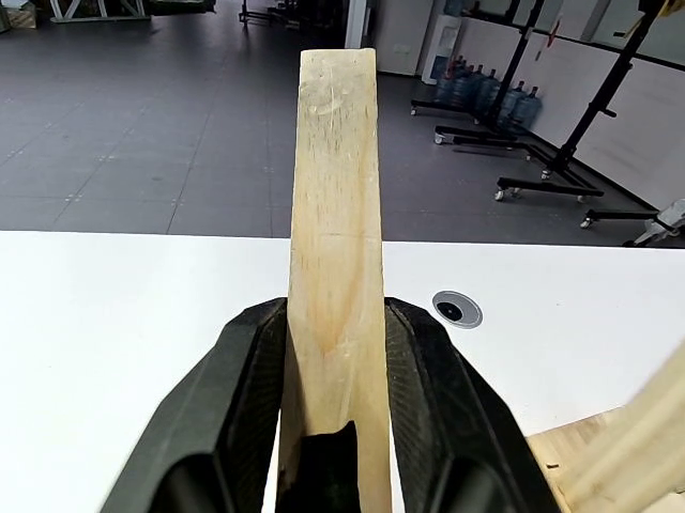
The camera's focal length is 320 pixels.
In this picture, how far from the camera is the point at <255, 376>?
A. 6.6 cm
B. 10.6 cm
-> A
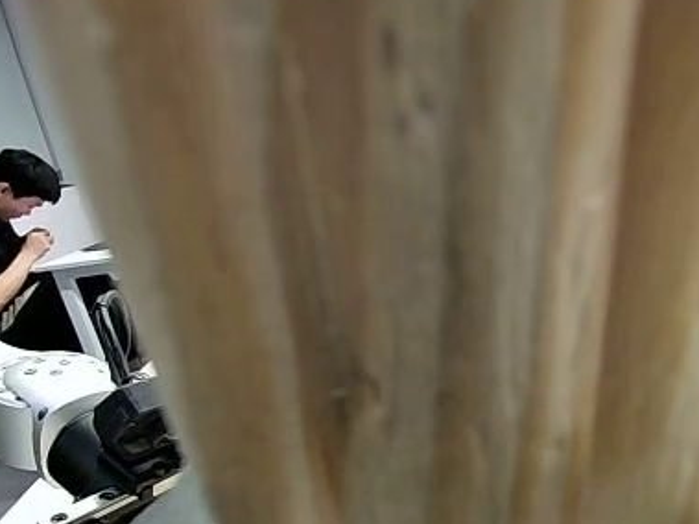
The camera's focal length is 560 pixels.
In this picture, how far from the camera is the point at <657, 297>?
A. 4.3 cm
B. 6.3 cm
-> A
